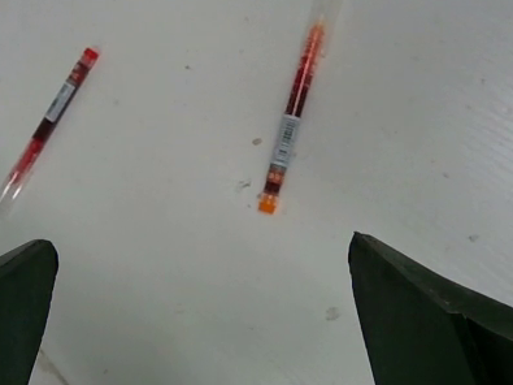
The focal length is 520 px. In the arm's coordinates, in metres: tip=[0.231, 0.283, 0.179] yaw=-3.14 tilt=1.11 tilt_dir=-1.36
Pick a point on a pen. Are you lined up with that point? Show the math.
Pen: at (13, 185)
Going straight down, the gripper lands at: (318, 263)
Gap right in the image ~ -0.223 m
Gap up in the image ~ 0.061 m
Image right, in the arm's axes = (cos(yaw), sin(yaw)) = (cos(-3.14), sin(-3.14)) = (-1.000, -0.002)
Image up, in the arm's axes = (-sin(yaw), cos(yaw)) = (0.002, -1.000)
Move = gap right * image right + gap up * image up = -0.223 * (-1.000, -0.002) + 0.061 * (0.002, -1.000) = (0.223, -0.061) m
Goal = tip + move = (0.231, 0.283) + (0.223, -0.061) = (0.454, 0.222) m
Distance to move = sqrt(0.223**2 + (-0.061)**2) = 0.231 m
Lined up (within 0.02 m)? 0.231 >= 0.02, so no
